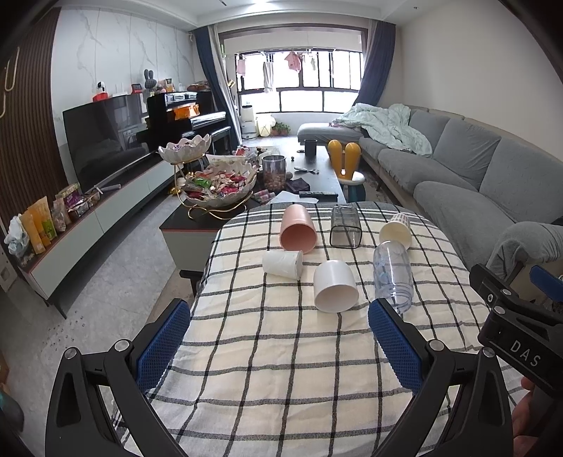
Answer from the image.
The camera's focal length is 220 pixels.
1. Which is the closer of the two, the spot at (114, 133) or the spot at (423, 198)?
The spot at (423, 198) is closer.
2. Please report the distance between the lens and the wide white plastic cup located at (334, 287).
About 0.290 m.
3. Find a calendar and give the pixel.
The camera can't see the calendar from here.
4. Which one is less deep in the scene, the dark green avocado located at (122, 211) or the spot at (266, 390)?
I don't see the dark green avocado anywhere in the frame.
5. What distance is the salmon-pink plastic cup from the camera at?
The salmon-pink plastic cup sits about 0.435 m away.
6. Please determine how far apart the spot at (112, 278) and the black grid check located at (281, 368) are.
They're about 1.336 m apart.
7. what is distance between the spot at (177, 397) and the spot at (209, 376)
They're about 0.058 m apart.
8. Which of these is closer to the viewer: the small translucent white cup located at (283, 264) or the spot at (388, 109)?
The small translucent white cup located at (283, 264) is nearer.
